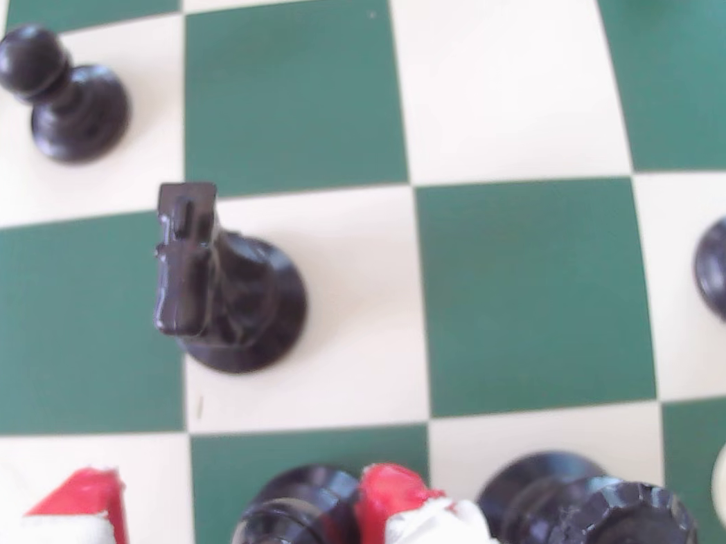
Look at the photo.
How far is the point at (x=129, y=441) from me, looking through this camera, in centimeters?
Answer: 13.1cm.
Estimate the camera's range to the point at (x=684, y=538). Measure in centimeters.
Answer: 7.7cm.
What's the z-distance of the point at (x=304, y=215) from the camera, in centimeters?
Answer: 13.8cm.
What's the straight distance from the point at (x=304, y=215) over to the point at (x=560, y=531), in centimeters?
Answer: 7.4cm.
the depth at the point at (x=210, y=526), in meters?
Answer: 0.127m.
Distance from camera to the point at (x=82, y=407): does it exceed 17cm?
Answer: No.
